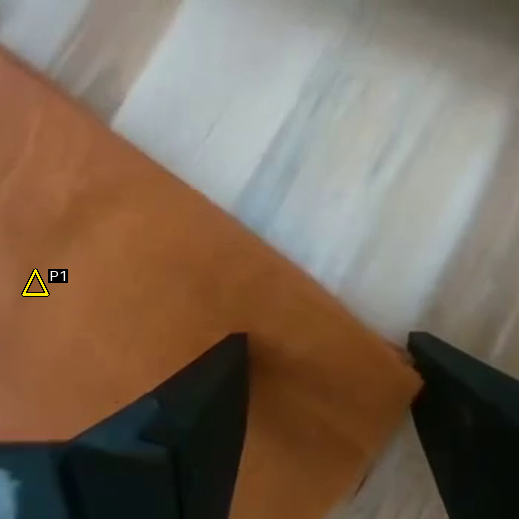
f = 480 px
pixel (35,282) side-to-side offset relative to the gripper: 7.3 centimetres to the left
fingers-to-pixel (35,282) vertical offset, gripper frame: 1.3 centimetres up
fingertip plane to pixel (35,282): 1.3 centimetres
